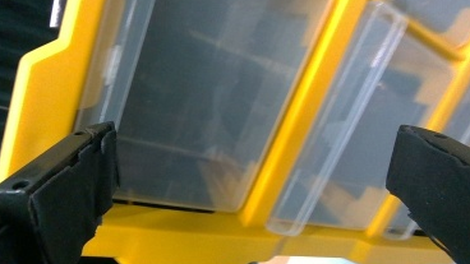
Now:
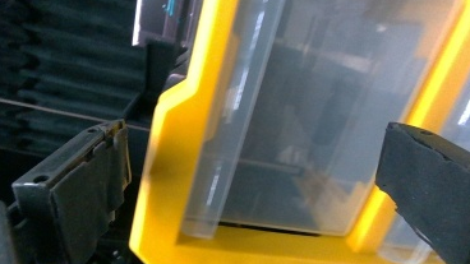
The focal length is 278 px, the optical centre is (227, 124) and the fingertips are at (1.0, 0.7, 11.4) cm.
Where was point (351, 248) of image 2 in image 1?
[242, 222]
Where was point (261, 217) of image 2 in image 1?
[155, 195]
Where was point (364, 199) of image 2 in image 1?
[255, 176]
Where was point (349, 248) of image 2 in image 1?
[240, 223]
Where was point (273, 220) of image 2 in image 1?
[168, 197]
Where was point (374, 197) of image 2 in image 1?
[264, 174]
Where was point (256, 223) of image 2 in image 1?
[149, 201]
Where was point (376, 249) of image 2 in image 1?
[264, 223]
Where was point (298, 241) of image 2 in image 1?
[191, 218]
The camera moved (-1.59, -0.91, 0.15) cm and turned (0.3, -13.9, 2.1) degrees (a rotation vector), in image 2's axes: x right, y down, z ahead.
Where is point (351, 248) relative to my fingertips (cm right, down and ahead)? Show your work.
Same point in image 1: (242, 222)
Lens distortion: small
Without the rotation = (242, 222) rotated by (-0.3, 13.9, -2.1) degrees = (316, 226)
Parallax in x = 316 - 351 = -35 px
Pixels from centre = 316 - 227 = 89 px
Depth = (focal length * move right - pixels from centre * move ahead) / parallax = (278 * (-1.59) - 89 * 0.15) / (-35) = (-442.02 - 13.35) / (-35) = -455.37 / (-35) = 13.0 cm
Right of the camera = (x - centre x) * depth / focal length = (351 - 227) * 13.0 / 278 = 5.8 cm
Down from the camera = (y - centre y) * depth / focal length = (248 - 124) * 13.0 / 278 = 5.8 cm
From the fingertips = (right, down, depth) - fingertips = (5.8, 5.8, 13.0) - (1.0, 0.7, 11.4) = (4.8, 5.1, 1.6) cm
Between the fingers? no
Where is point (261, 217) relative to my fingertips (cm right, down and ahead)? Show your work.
Same point in image 1: (155, 195)
Lens distortion: small
Without the rotation = (155, 195) rotated by (-0.3, 13.9, -2.1) degrees = (226, 196)
Parallax in x = 226 - 261 = -35 px
Pixels from centre = 226 - 227 = -1 px
Depth = (focal length * move right - pixels from centre * move ahead) / parallax = (278 * (-1.59) - (-1) * 0.15) / (-35) = (-442.02 - (-0.15)) / (-35) = -441.87 / (-35) = 12.6 cm
Right of the camera = (x - centre x) * depth / focal length = (261 - 227) * 12.6 / 278 = 1.5 cm
Down from the camera = (y - centre y) * depth / focal length = (217 - 124) * 12.6 / 278 = 4.2 cm
From the fingertips = (right, down, depth) - fingertips = (1.5, 4.2, 12.6) - (1.0, 0.7, 11.4) = (0.5, 3.5, 1.2) cm
Between the fingers? no
